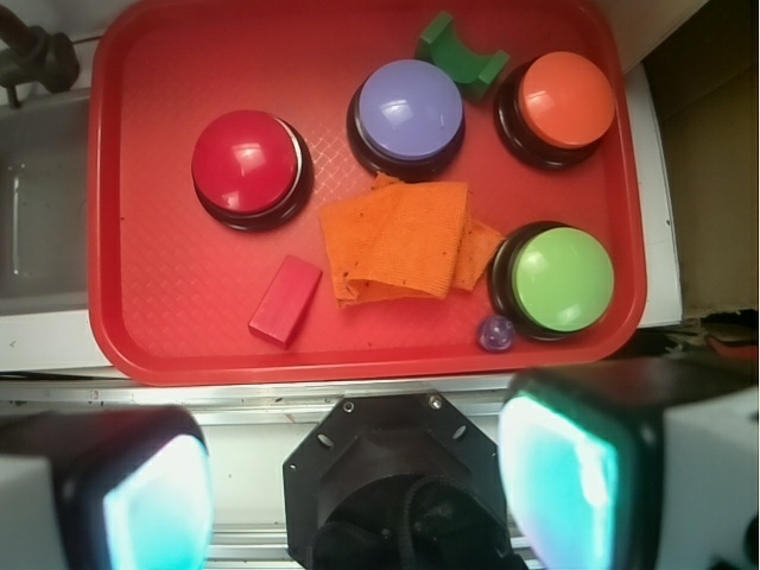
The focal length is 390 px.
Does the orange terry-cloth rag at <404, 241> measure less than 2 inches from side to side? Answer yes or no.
No.

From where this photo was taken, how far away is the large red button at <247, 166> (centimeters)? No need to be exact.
27 centimeters.

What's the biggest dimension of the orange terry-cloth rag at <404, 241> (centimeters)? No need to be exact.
13 centimeters.

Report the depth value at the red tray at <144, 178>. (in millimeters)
305 millimeters.

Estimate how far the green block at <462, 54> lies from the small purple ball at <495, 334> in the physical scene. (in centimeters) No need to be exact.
21 centimeters.

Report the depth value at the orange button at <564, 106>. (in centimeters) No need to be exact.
27 centimeters.

